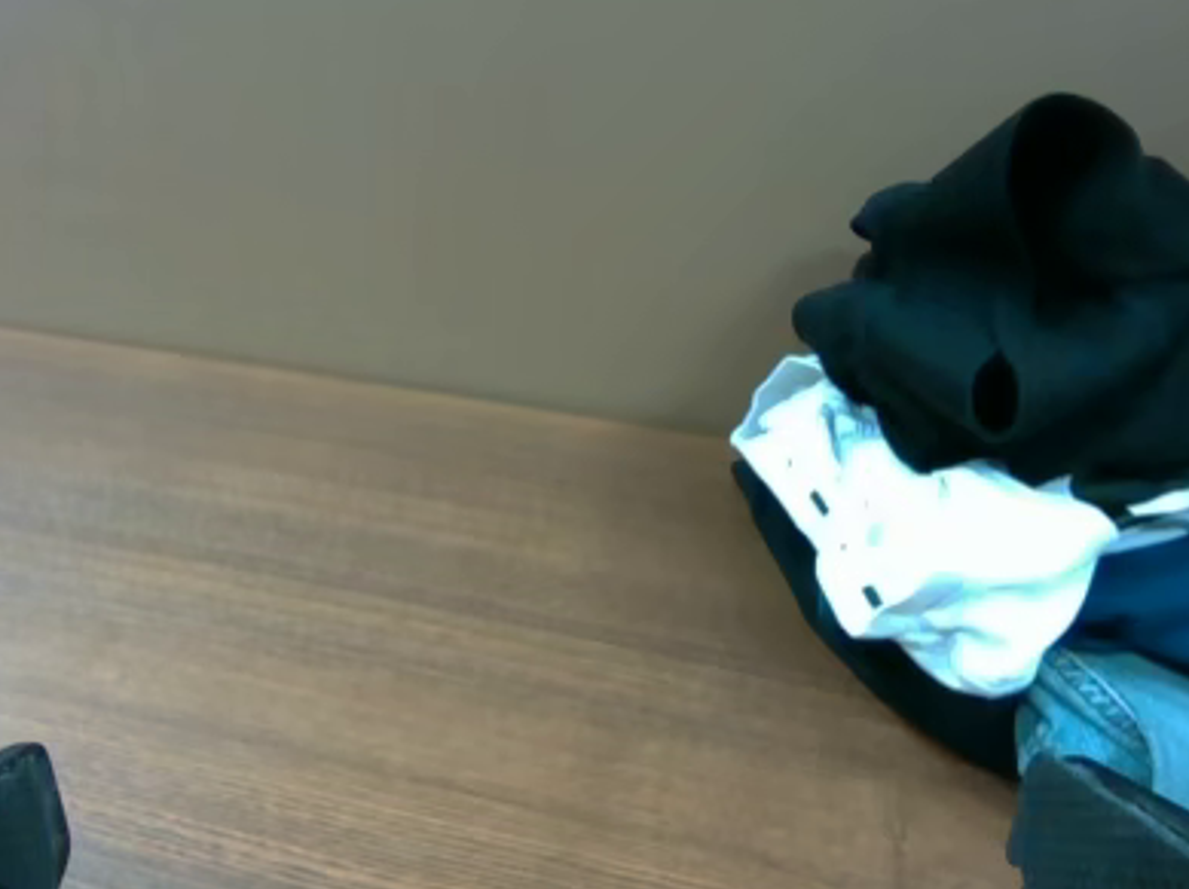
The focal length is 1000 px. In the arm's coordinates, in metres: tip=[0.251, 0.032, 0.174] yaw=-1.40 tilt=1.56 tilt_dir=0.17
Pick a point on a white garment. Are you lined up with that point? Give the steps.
White garment: pixel (936, 526)
Going straight down, the gripper lands: below the image
Offset right in the image ≈ 0.148 m
Offset up in the image ≈ 0.254 m
Image right, in the arm's axes = (cos(yaw), sin(yaw)) = (cos(-1.40), sin(-1.40)) = (0.170, -0.985)
Image up, in the arm's axes = (-sin(yaw), cos(yaw)) = (0.985, 0.170)
Move = offset right × image right + offset up × image up = 0.148 × (0.170, -0.985) + 0.254 × (0.985, 0.170) = (0.275, -0.103) m
Goal = tip + move = (0.251, 0.032) + (0.275, -0.103) = (0.526, -0.071) m
Distance to move = √(0.275² + (-0.103)²) = 0.294 m
Lined up (within 0.02 m)? 0.294 ≥ 0.02, so no
